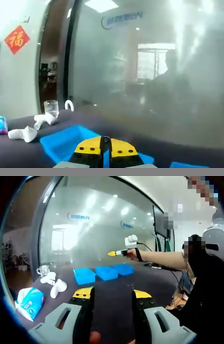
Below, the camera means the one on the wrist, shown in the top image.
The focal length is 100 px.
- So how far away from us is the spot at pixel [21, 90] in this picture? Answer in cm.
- Estimated at 108.7 centimeters.
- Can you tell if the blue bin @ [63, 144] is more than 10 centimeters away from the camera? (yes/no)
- Yes.
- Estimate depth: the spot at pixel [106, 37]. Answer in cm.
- Roughly 49.9 centimeters.
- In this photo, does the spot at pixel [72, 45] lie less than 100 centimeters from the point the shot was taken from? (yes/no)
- Yes.
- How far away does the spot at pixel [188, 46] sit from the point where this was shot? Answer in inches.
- It's about 11.0 inches away.
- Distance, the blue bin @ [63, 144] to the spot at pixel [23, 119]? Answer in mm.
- Just about 326 millimeters.
